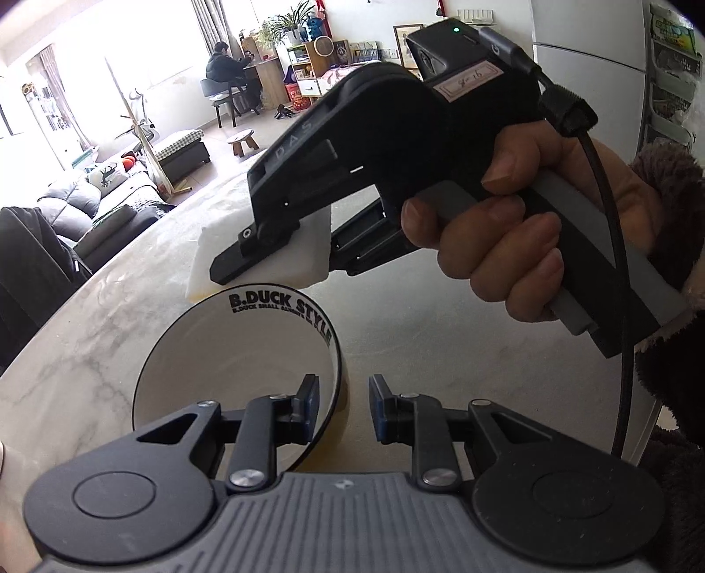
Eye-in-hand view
Q: Camera-to-pixel (446,208) range?
A: roughly 13.0 cm
Q: Depth check: which is nearer the camera, pixel (342,29) or pixel (298,178)?
A: pixel (298,178)
Q: the depth at pixel (125,343)?
A: roughly 27.9 cm
Q: Does pixel (339,479) sit beyond the 10 cm mark from the camera? Answer yes or no.
A: no
Q: Work out how far pixel (176,150) is from the camera's viewpoint.
A: roughly 250.3 cm
Q: Please tell me the depth of pixel (564,131) as seen from the camera.
A: roughly 8.8 cm
